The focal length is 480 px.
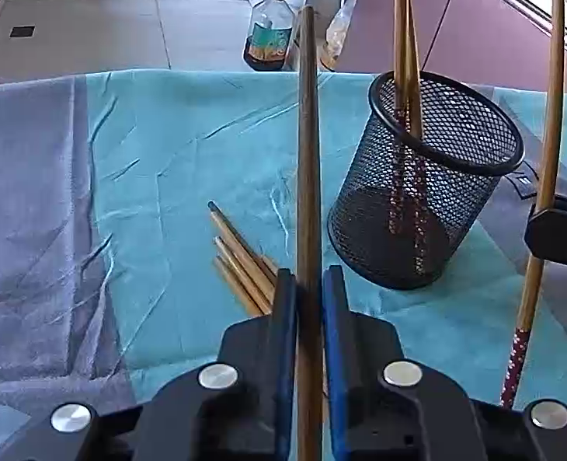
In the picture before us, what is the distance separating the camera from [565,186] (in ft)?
1.25

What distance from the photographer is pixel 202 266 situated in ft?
0.83

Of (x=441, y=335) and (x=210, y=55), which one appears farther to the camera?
(x=210, y=55)

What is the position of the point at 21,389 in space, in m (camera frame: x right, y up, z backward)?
(-0.115, -0.074, -0.181)

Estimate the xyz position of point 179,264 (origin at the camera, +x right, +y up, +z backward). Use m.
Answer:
(-0.055, -0.019, -0.251)

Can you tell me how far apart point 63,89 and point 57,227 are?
0.404ft

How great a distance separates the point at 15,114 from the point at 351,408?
1.001 ft

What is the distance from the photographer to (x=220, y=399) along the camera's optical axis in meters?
0.08

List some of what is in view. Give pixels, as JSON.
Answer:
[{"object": "mesh cup", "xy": [426, 179]}]

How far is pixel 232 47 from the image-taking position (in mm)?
1942

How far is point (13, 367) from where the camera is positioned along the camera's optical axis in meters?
0.19

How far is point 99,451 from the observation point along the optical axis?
70mm

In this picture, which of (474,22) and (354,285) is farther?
(474,22)

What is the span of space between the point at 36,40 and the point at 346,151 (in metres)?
1.85

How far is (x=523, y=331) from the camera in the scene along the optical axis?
0.17 m

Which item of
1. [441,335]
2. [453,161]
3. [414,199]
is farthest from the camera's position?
[441,335]

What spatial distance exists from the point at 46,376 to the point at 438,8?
1110mm

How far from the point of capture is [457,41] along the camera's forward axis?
96.7 centimetres
